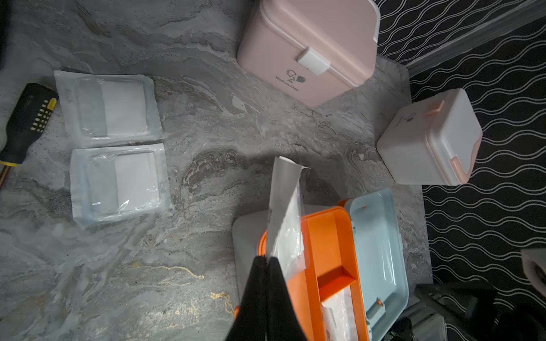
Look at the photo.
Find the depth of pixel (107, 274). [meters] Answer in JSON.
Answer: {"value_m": 0.258}
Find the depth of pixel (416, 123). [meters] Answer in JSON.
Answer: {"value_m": 0.488}
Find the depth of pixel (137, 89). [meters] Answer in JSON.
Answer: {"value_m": 0.291}
